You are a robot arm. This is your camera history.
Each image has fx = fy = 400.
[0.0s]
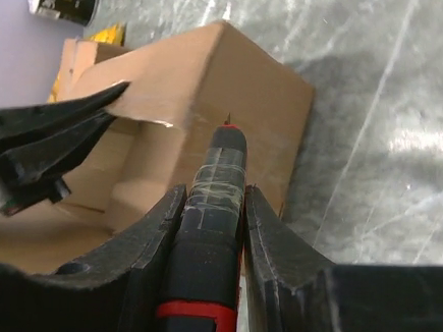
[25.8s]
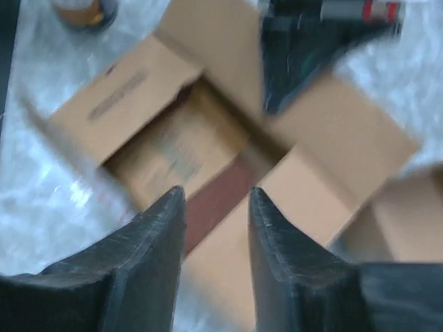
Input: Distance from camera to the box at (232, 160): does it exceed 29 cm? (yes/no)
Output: yes
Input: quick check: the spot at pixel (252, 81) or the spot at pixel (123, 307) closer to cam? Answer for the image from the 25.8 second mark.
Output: spot at pixel (123, 307)
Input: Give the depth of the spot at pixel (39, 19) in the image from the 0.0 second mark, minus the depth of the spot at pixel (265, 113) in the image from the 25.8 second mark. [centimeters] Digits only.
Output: 47.4
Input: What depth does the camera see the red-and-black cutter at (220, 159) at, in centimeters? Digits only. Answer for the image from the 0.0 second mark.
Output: 13.6
